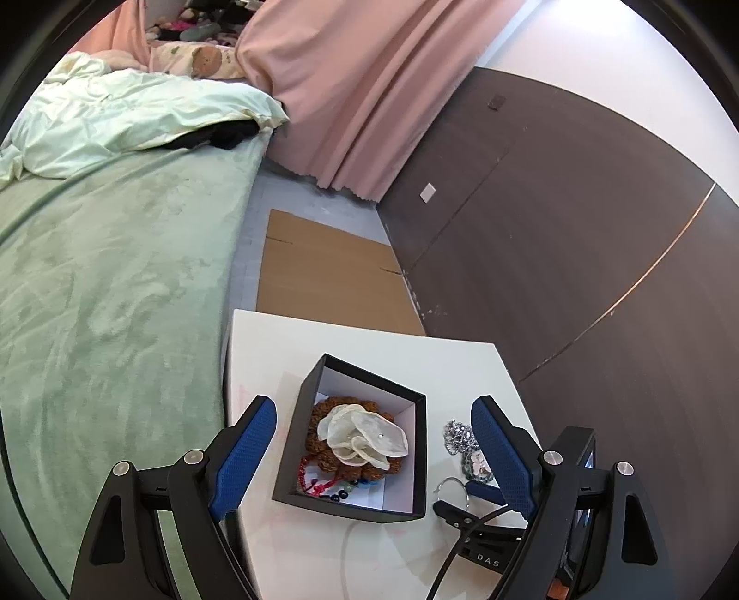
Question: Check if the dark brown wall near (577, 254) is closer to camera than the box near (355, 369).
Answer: No

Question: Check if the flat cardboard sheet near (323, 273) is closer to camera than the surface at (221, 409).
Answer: No

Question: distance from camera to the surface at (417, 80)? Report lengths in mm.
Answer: 1069 mm

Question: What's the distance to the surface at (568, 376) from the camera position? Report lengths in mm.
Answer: 635 mm

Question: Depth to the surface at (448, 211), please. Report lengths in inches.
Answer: 46.4 in

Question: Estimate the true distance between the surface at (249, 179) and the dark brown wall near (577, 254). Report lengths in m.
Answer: 0.865 m

